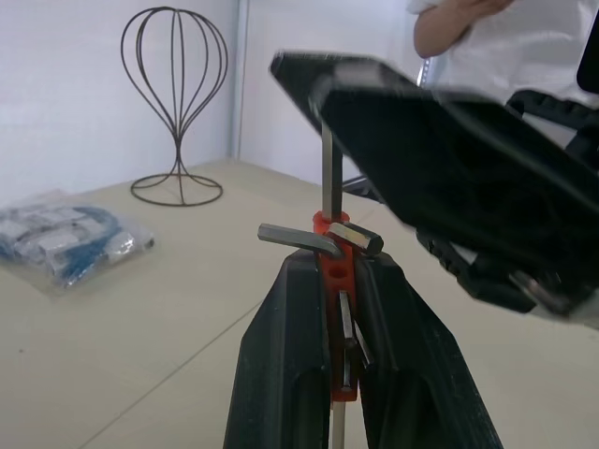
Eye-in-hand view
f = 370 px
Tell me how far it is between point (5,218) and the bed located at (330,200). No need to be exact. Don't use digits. Bed not visible
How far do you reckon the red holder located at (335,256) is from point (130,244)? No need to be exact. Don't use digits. Seventeen inches
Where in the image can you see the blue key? Blue key not found
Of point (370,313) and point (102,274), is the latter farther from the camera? Yes
